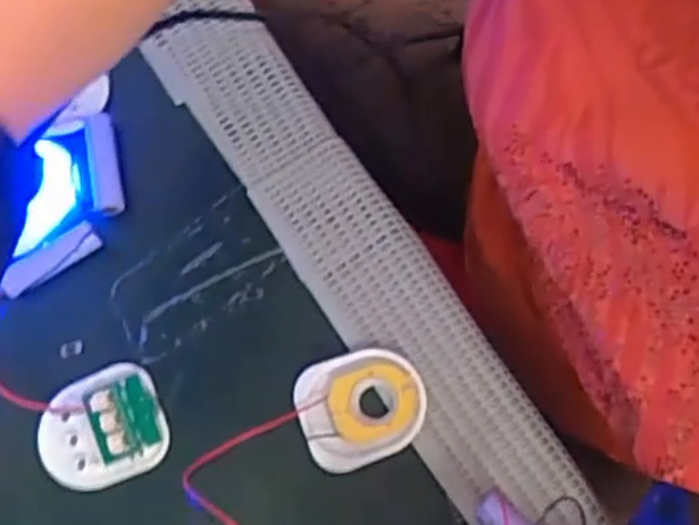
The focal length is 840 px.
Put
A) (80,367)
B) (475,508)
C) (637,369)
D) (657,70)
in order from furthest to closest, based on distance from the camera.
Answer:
1. (80,367)
2. (475,508)
3. (637,369)
4. (657,70)

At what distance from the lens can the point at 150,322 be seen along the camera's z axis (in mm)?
410

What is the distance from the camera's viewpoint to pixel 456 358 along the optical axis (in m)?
0.391

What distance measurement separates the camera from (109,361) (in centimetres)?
40.7

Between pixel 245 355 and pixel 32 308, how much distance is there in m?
0.107

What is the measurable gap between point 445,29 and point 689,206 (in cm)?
42.0

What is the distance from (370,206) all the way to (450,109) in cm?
25.9

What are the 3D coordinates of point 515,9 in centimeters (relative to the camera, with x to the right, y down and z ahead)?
(5.9, -9.0, 30.3)

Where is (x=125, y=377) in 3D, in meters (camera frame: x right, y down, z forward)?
(-0.105, 0.054, 0.396)

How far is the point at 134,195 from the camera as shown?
42.4 centimetres

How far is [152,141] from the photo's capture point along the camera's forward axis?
43.3 cm

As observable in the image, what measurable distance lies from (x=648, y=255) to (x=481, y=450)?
0.400 feet

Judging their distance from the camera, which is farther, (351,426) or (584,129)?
(351,426)

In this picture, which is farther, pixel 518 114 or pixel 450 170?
pixel 450 170

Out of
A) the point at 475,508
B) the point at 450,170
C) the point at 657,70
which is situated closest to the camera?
the point at 657,70

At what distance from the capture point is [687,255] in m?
0.295

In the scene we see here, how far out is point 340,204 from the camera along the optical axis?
41.5 centimetres

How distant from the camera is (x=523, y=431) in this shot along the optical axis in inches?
14.92

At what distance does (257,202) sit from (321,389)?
0.100 m

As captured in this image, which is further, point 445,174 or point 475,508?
point 445,174

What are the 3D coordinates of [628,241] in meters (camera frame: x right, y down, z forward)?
(0.105, -0.008, 0.315)

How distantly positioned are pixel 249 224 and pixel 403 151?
0.834 feet

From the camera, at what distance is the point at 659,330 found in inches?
12.01
